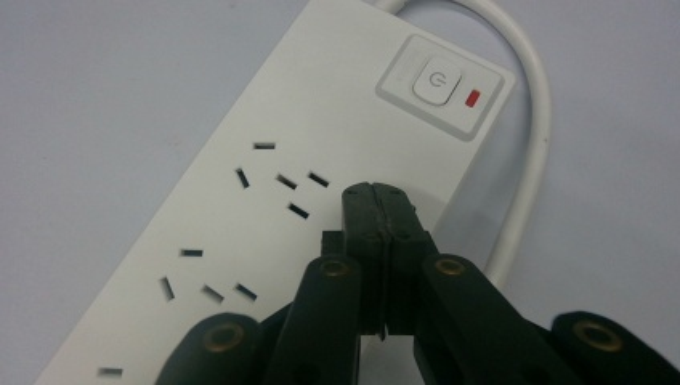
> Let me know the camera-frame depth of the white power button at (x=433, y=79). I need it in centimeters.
Somewhere near 12.1 centimeters.
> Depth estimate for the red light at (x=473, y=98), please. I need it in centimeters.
About 11.9 centimeters from the camera.
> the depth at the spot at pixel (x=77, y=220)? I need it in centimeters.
Depth: 14.8 centimeters.
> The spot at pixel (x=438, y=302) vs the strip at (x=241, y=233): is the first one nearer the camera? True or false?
True
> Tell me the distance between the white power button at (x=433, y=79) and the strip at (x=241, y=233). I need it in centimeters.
Somewhere around 8.5 centimeters.
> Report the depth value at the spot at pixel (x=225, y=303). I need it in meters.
0.111 meters, roughly.
